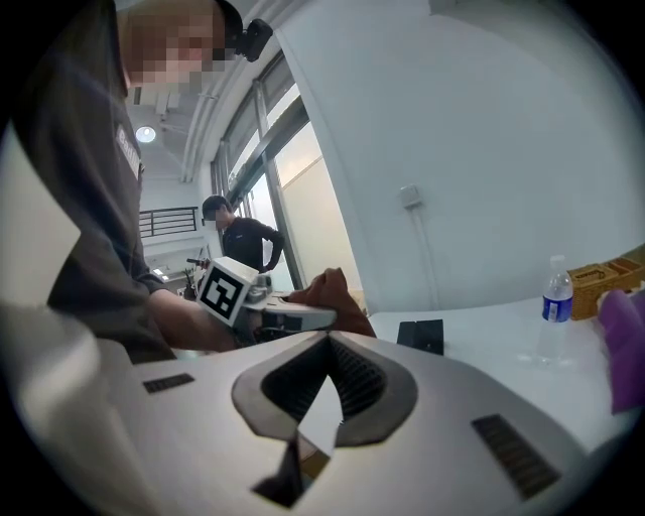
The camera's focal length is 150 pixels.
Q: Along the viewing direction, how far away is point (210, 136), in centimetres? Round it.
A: I'd estimate 252 centimetres.
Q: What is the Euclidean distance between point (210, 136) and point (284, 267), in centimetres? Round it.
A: About 377 centimetres.
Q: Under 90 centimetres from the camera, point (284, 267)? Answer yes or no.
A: No
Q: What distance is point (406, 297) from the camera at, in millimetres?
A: Maybe 719 millimetres.
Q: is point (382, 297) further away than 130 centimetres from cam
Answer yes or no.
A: No
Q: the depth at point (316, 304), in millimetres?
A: Approximately 219 millimetres.
